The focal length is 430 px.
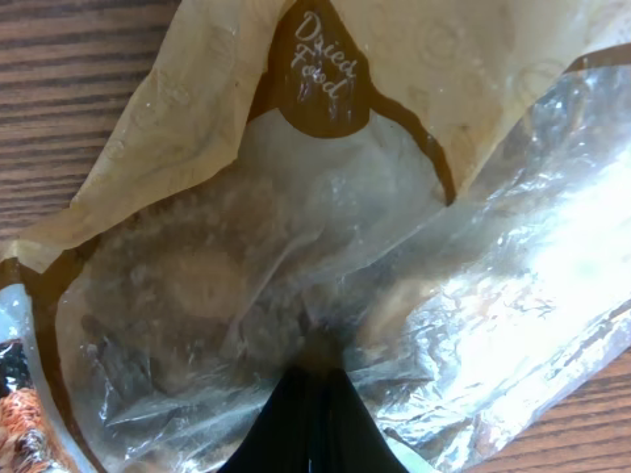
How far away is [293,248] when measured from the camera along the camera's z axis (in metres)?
0.098

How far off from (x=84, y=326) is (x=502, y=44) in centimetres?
11.2

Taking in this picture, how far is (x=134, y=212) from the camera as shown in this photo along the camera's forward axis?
0.316 ft

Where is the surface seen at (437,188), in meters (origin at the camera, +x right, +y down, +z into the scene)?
(0.027, -0.011, 0.097)

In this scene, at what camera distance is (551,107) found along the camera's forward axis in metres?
0.091

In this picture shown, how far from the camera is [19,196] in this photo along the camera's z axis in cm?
9.7

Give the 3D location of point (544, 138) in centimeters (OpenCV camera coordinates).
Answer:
(5.1, -2.2, 9.4)

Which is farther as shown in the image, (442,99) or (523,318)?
(523,318)

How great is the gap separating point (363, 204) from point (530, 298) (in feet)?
0.179

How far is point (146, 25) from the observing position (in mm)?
81

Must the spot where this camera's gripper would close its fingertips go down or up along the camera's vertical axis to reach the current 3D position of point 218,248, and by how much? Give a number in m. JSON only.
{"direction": "up", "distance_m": 0.031}

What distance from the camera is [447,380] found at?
116 millimetres

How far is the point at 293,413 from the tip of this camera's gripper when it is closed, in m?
0.024

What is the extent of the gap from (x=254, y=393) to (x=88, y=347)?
42mm

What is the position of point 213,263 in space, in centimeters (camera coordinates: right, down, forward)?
(-2.4, 0.6, 9.9)

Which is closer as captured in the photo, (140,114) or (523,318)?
(140,114)

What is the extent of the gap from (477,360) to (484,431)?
0.027 meters

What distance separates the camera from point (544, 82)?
89mm

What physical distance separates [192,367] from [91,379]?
2.6 centimetres

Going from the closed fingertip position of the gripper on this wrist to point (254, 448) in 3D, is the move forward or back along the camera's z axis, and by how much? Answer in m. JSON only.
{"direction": "back", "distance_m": 0.035}

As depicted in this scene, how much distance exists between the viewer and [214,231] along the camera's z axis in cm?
9.8

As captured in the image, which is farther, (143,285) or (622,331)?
(622,331)

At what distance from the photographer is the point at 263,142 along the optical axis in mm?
93

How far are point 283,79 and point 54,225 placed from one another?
61 millimetres

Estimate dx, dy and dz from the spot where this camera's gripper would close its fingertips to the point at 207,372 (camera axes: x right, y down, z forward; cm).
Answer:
(-2.5, -0.1, 0.8)
